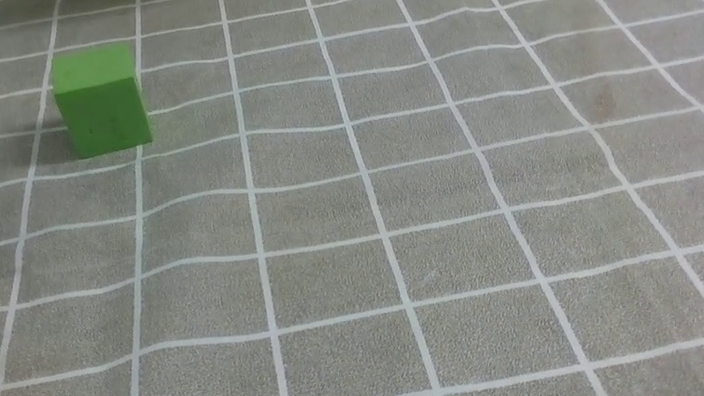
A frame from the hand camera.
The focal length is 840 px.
Prompt: What's the camera's distance to pixel (x=90, y=384)? Round it. Tell me briefly.
Response: I'd estimate 28 centimeters.

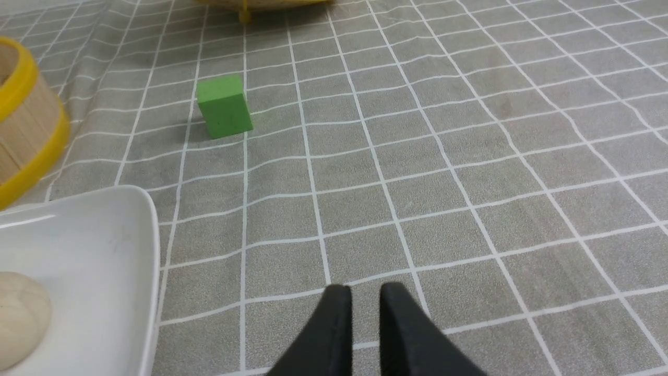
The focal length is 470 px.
Prompt: What's the camera's distance to pixel (x=66, y=222)? Round it. Tell me briefly.
Response: I'd estimate 31 centimeters.

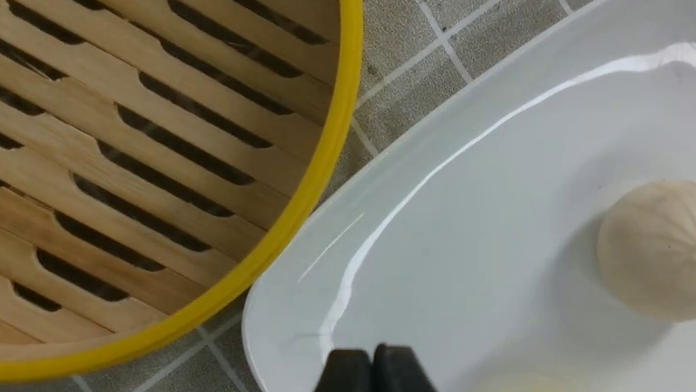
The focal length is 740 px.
Prompt: What's the camera's distance to pixel (x=469, y=202)? Round it. Tell me briefly.
Response: I'd estimate 29 centimeters.

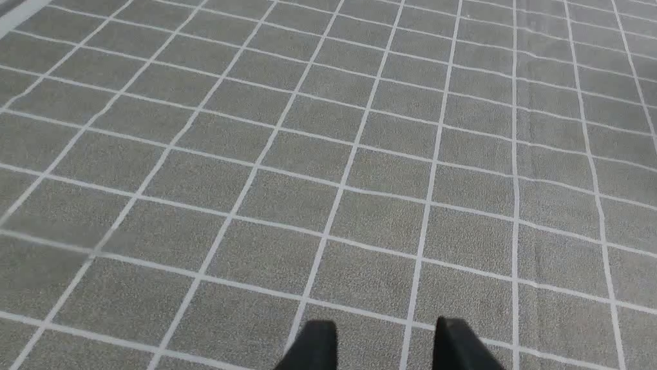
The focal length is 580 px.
Prompt: What's the camera's distance to pixel (x=551, y=338)? Round it. Tell me briefly.
Response: I'd estimate 25 centimeters.

